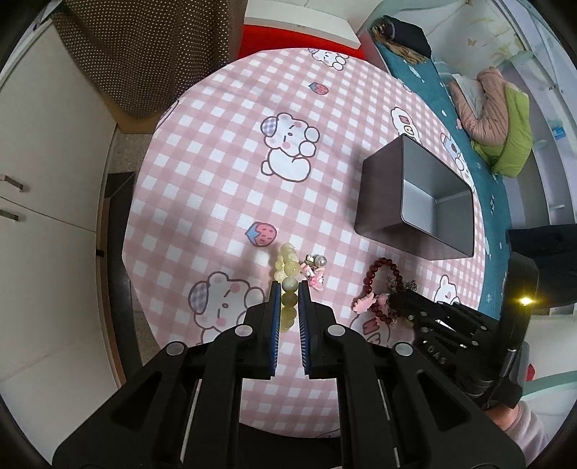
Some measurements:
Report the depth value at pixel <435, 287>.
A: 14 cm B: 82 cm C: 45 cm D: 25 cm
D: 25 cm
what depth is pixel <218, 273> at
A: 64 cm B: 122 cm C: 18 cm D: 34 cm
C: 18 cm
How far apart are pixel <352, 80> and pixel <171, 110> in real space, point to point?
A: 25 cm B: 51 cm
A: 25 cm
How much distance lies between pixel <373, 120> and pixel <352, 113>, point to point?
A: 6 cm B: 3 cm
B: 3 cm
